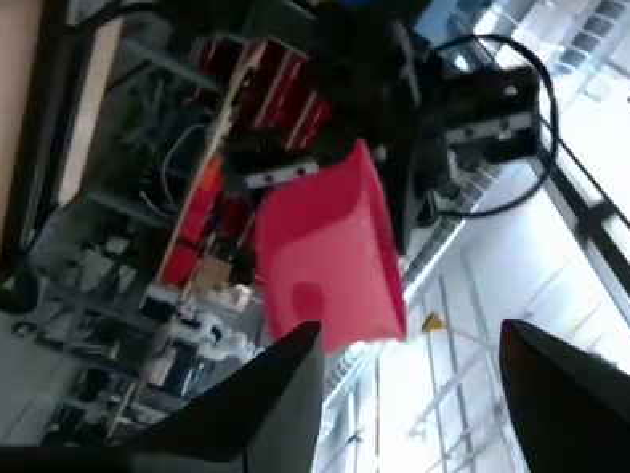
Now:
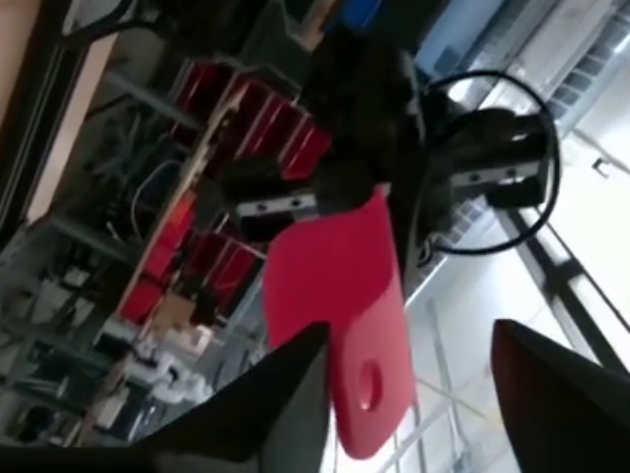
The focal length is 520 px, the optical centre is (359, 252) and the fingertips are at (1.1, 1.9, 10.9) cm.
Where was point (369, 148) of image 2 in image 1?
[368, 111]
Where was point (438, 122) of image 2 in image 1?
[437, 85]
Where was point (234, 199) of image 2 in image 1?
[241, 171]
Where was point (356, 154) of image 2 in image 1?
[354, 119]
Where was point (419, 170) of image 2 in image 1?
[412, 132]
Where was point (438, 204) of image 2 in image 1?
[435, 161]
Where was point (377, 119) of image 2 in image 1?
[373, 85]
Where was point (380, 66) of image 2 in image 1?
[373, 38]
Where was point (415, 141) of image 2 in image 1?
[411, 104]
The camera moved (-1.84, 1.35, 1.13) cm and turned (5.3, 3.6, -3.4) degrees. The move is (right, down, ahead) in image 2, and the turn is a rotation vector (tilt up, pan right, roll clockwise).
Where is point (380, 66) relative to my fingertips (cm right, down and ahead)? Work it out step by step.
In image 1: (373, 38)
Lens distortion: small
Without the rotation = (373, 38) rotated by (-5.3, -3.6, 3.4) degrees = (351, 93)
Parallax in x = 351 - 380 = -29 px
Pixels from centre = 351 - 359 = -8 px
Depth = (focal length · move right - pixels from centre · move ahead) / parallax = (520 · (-1.84) - (-8) · 1.13) / (-29) = (-956.8 - (-9.04)) / (-29) = -947.76 / (-29) = 32.7 cm
Right of the camera = (x - centre x) · depth / focal length = (380 - 359) · 32.7 / 520 = 1.3 cm
Down from the camera = (y - centre y) · depth / focal length = (66 - 252) · 32.7 / 520 = -11.7 cm
From the fingertips = (right, down, depth) - fingertips = (1.3, -11.7, 32.7) - (1.1, 1.9, 10.9) = (0.2, -13.6, 21.8) cm
Between the fingers? no
